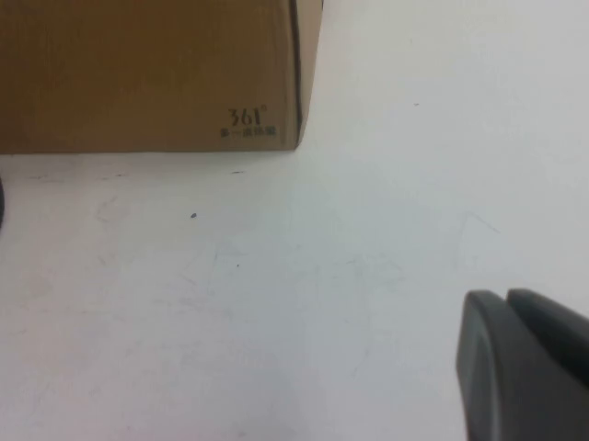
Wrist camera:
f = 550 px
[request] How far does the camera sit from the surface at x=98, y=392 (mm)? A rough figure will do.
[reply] 252 mm
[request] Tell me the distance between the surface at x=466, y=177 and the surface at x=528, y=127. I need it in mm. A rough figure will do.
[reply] 75 mm
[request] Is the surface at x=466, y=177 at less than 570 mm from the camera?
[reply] yes
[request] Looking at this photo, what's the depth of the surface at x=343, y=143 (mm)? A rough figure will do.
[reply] 382 mm
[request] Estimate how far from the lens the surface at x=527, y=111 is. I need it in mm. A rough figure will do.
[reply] 397 mm
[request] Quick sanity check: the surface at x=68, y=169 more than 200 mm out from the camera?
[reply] yes
